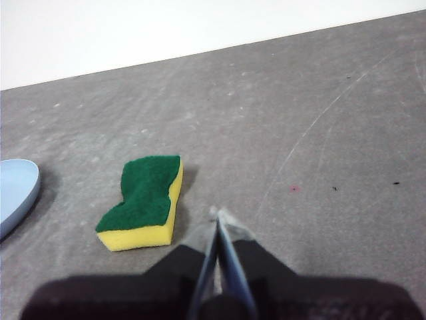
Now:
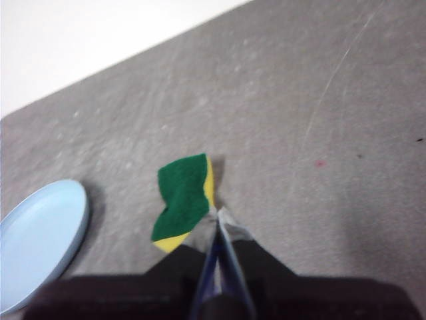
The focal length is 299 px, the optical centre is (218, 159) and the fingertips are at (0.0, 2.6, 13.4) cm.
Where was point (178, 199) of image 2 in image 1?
[139, 193]
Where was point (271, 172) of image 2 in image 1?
[243, 188]
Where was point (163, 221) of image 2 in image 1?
[115, 213]
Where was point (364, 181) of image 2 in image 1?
[335, 212]
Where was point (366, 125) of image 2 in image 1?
[345, 162]
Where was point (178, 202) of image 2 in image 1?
[137, 196]
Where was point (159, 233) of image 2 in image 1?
[106, 224]
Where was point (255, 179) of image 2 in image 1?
[226, 192]
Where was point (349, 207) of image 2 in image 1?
[316, 233]
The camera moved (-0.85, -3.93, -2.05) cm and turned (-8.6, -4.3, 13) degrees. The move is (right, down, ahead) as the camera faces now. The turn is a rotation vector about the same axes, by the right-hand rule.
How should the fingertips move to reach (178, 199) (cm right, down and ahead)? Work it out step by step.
In image 1: (139, 193)
Lens distortion: small
Without the rotation = (139, 193) rotated by (8.6, 4.3, -13) degrees = (167, 162)
Disparity in y = 162 - 199 = -37 px
Pixels from centre = 162 - 159 = 3 px
Depth = (focal length * move down - pixels from centre * move ahead) / disparity = (299 * (-3.93) - 3 * (-2.05)) / (-37) = (-1175.07 - (-6.15)) / (-37) = -1168.92 / (-37) = 31.6 cm
Right of the camera = (x - centre x) * depth / focal length = (178 - 218) * 31.6 / 299 = -4.2 cm
Down from the camera = (y - centre y) * depth / focal length = (199 - 159) * 31.6 / 299 = 4.2 cm
From the fingertips = (right, down, depth) - fingertips = (-4.2, 4.2, 31.6) - (0.0, 2.6, 13.4) = (-4.2, 1.6, 18.2) cm
Is that point where the fingertips would close? no
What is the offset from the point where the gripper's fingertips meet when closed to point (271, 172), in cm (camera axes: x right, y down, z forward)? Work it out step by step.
In image 1: (243, 188)
Lens distortion: small
Without the rotation = (243, 188) rotated by (8.6, 4.3, -13) degrees = (266, 134)
Disparity in y = 134 - 172 = -38 px
Pixels from centre = 134 - 159 = -25 px
Depth = (focal length * move down - pixels from centre * move ahead) / disparity = (299 * (-3.93) - (-25) * (-2.05)) / (-38) = (-1175.07 - 51.25) / (-38) = -1226.32 / (-38) = 32.3 cm
Right of the camera = (x - centre x) * depth / focal length = (271 - 218) * 32.3 / 299 = 5.7 cm
Down from the camera = (y - centre y) * depth / focal length = (172 - 159) * 32.3 / 299 = 1.4 cm
From the fingertips = (right, down, depth) - fingertips = (5.7, 1.4, 32.3) - (0.0, 2.6, 13.4) = (5.7, -1.2, 18.9) cm
Is that point where the fingertips would close? no
